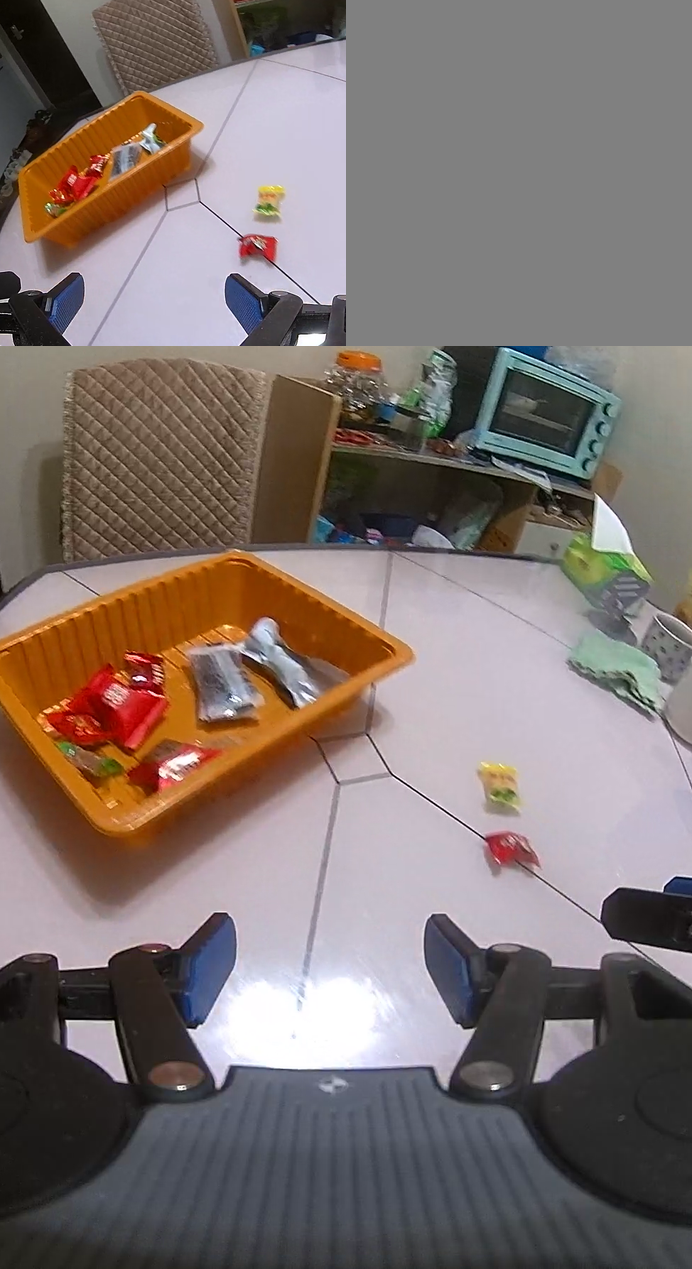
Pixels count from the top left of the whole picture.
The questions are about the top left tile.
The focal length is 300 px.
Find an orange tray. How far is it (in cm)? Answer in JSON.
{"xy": [139, 186], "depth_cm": 39.5}
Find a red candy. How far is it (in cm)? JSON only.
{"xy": [258, 245], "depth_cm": 28.3}
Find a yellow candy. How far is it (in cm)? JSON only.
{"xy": [269, 201], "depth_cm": 31.7}
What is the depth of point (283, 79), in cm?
49.5
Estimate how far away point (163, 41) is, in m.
1.081
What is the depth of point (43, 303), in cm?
9.4
